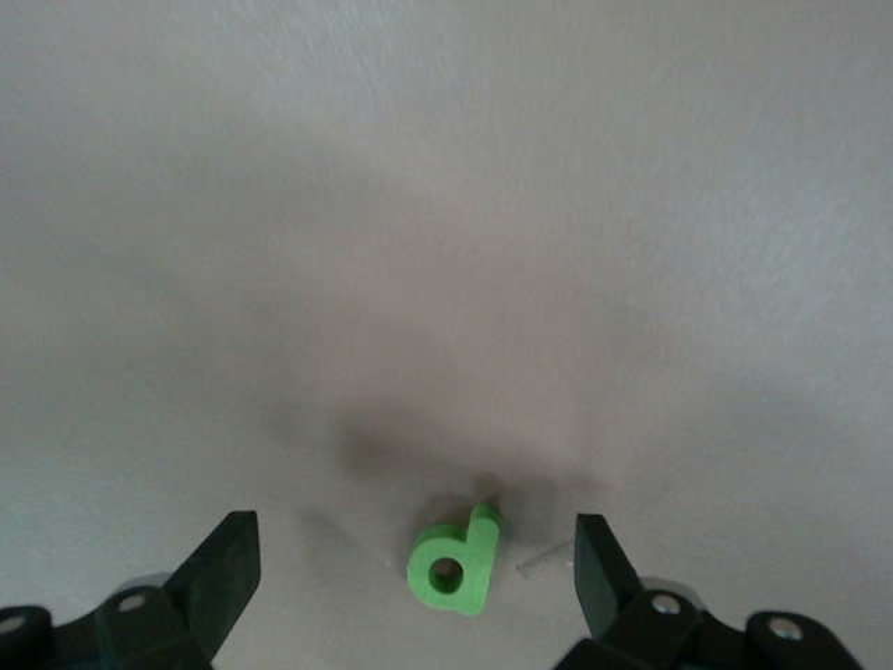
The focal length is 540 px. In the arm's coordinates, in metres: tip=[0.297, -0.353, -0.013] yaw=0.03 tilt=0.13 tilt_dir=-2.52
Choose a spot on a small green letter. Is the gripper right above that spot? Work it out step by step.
Small green letter: at (459, 563)
Spot straight below the gripper: (417, 545)
Gap right in the image: about 0.013 m
Gap up in the image: about 0.000 m
Image right, in the arm's axes = (cos(yaw), sin(yaw)) = (cos(0.03), sin(0.03)) = (1.000, 0.030)
Image up, in the arm's axes = (-sin(yaw), cos(yaw)) = (-0.030, 1.000)
Move = gap right * image right + gap up * image up = 0.013 * (1.000, 0.030) + 0.000 * (-0.030, 1.000) = (0.013, 0.000) m
Goal = tip + move = (0.297, -0.353) + (0.013, 0.000) = (0.310, -0.353) m
Length of the move = sqrt(0.013^2 + 0.000^2) = 0.013 m
Lined up (within 0.02 m)? 0.013 < 0.02, so yes
